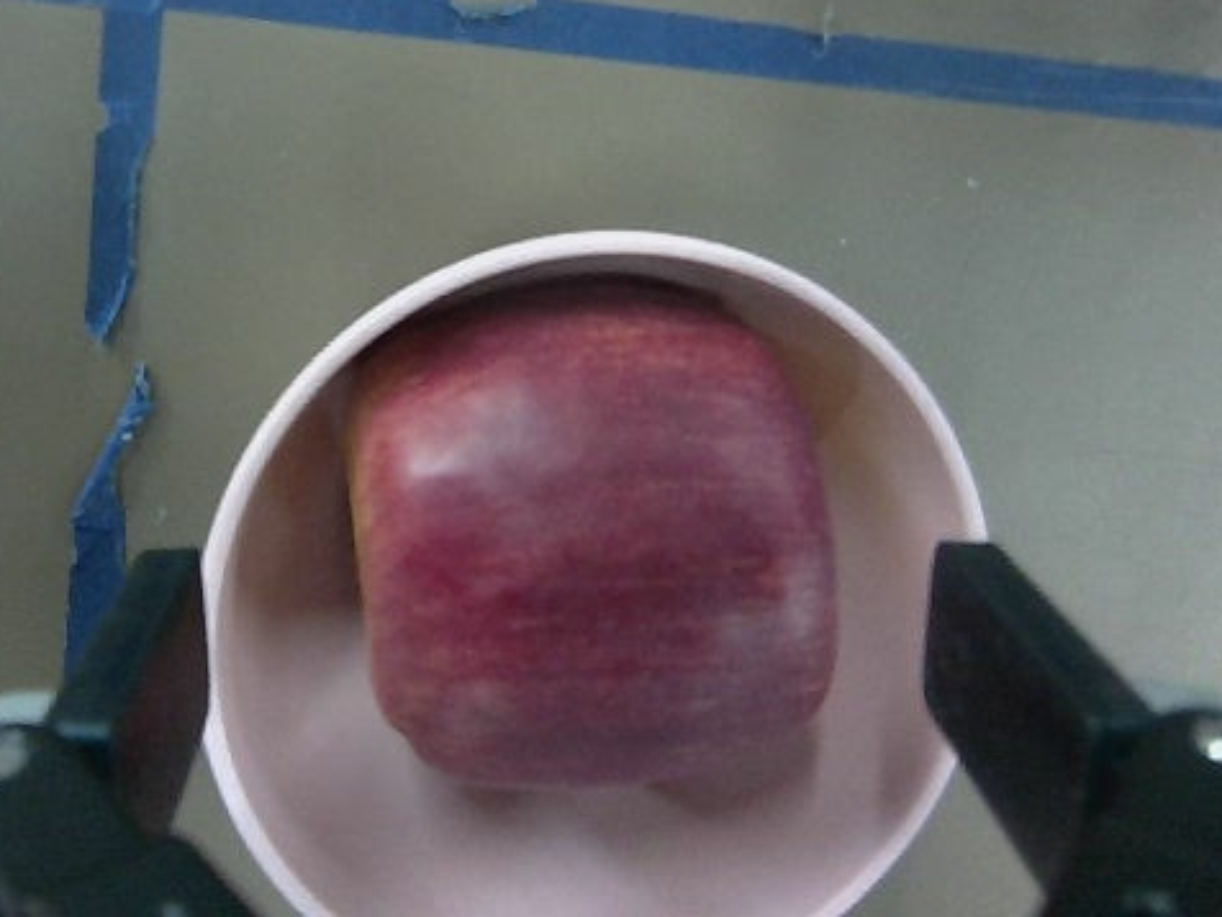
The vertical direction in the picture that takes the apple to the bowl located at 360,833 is down.
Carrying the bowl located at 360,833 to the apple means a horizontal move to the right in the frame.
